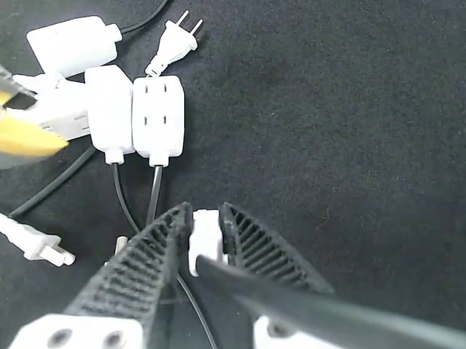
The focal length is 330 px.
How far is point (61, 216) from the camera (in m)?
0.21
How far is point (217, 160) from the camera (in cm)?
21.2
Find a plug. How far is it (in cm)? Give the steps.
Position in the image: (205, 241)
Edges: (189, 243), (222, 243)
Span in pixels = 222 - 189 = 33 px
Actual span ~ 1.2 cm
Depth = focal length * actual span / span in pixels = 330 * 1.2 / 33 = 12.0 cm
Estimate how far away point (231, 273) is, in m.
0.09
